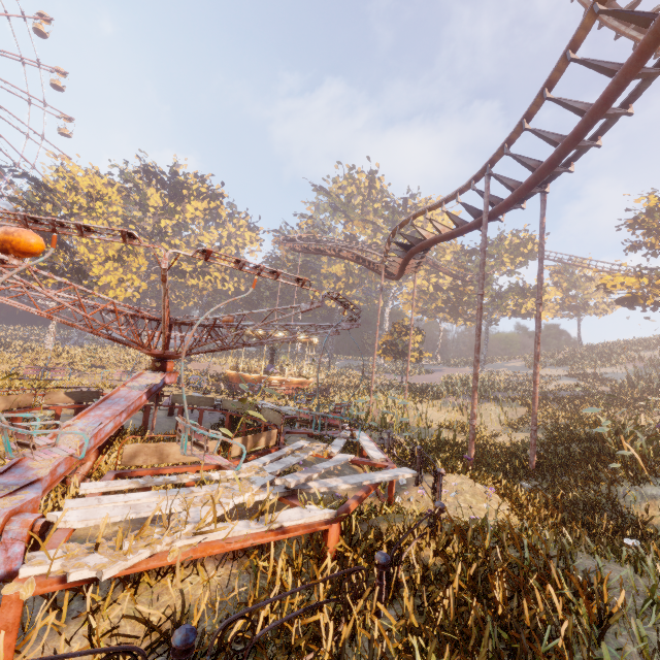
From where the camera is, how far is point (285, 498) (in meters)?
4.80

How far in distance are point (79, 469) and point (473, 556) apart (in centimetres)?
622

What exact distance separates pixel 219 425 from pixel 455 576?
11.3 metres

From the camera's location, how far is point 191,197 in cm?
5197

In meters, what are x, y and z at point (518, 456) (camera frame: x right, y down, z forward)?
(6.95, 4.66, 12.18)

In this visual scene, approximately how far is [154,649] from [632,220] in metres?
35.7

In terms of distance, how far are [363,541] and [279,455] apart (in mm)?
2841

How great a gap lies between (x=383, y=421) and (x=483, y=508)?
7781mm

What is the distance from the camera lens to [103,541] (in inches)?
124

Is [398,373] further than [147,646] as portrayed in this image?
Yes

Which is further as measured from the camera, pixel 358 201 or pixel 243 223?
pixel 243 223

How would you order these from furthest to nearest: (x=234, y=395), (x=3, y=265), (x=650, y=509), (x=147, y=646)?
(x=234, y=395) → (x=650, y=509) → (x=3, y=265) → (x=147, y=646)

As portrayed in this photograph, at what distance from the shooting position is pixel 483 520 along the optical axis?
4996 millimetres

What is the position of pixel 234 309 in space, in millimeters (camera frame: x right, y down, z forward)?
(-22746, -4795, 78688)

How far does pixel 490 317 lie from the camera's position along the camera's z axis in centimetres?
4888

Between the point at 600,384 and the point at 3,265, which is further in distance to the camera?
the point at 600,384

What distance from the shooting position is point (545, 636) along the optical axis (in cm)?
281

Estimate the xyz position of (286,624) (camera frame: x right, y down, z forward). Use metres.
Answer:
(-0.39, 2.64, 2.96)

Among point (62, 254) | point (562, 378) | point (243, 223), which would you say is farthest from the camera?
point (243, 223)

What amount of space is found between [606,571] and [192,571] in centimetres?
505

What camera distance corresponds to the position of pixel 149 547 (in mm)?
3100

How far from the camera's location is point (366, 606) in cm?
328

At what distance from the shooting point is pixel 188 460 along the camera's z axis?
5.71 m
